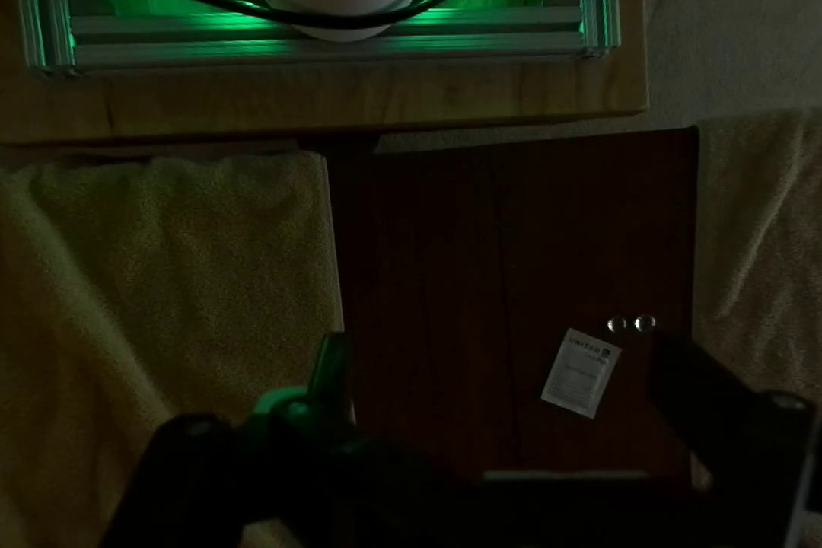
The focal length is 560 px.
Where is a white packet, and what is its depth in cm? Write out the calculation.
Pixel: (581, 373)
Opposite edges: (566, 409), (595, 338)
Apparent span = √((595 - 566)² + (409 - 338)²) = 77 px
True span ≈ 7.7 cm
Distance from the camera = focal length × true span / apparent span = 560 × 7.7 / 77 = 56.0 cm
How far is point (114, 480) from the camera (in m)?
0.51
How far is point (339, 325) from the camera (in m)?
0.52
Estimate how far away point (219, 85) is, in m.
0.50
